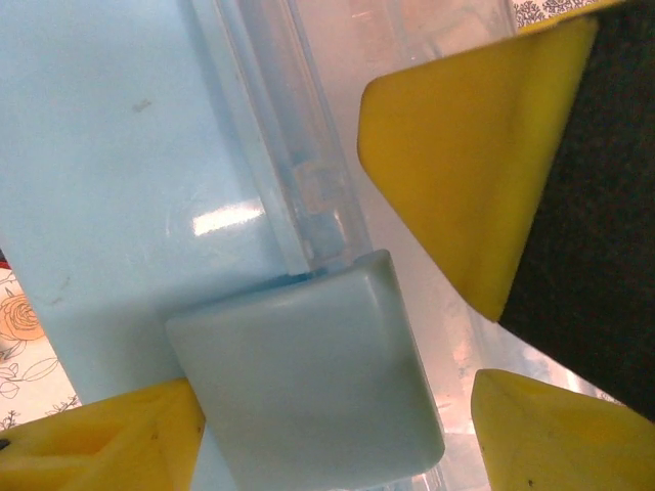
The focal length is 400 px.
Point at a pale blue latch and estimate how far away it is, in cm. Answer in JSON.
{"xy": [307, 378], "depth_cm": 7.8}
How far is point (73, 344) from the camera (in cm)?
9.3
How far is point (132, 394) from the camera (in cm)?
8.1
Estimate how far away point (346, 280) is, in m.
0.07
